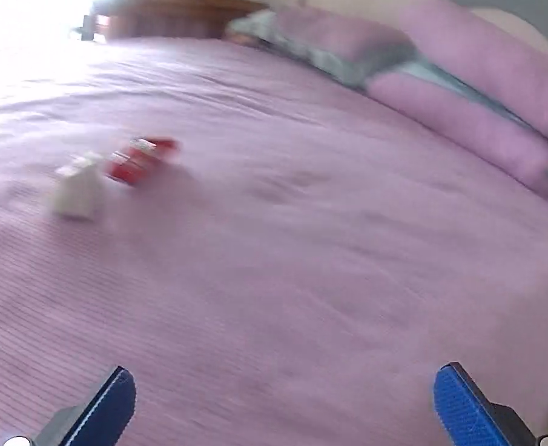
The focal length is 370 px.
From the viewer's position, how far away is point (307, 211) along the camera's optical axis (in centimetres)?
38.3

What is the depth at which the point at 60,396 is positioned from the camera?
6.20 inches

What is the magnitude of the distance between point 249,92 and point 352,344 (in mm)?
678

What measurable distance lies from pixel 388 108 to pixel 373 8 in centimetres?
81.3

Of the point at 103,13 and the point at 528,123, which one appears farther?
the point at 103,13

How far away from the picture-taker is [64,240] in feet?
0.850

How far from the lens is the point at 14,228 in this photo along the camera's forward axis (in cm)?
25.5

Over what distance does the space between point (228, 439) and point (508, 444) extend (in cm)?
14.3

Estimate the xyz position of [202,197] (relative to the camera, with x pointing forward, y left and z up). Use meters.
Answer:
(0.358, 0.069, 0.026)

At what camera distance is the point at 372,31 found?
1123mm

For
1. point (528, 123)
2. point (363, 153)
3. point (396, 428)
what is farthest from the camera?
point (528, 123)

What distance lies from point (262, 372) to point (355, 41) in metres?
1.167

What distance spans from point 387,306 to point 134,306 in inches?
7.61

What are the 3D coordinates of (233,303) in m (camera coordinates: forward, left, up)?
(0.248, 0.028, -0.055)

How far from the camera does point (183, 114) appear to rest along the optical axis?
570mm

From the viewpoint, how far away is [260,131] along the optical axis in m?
0.573

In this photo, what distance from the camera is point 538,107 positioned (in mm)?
629

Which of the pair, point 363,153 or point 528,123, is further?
point 528,123

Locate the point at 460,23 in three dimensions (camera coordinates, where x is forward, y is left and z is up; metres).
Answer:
(0.772, -0.468, 0.529)

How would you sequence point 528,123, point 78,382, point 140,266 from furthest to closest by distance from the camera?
point 528,123 → point 140,266 → point 78,382

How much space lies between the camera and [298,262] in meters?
0.304

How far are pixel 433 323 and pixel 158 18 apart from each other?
259.6 centimetres

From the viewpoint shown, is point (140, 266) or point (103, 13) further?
point (103, 13)
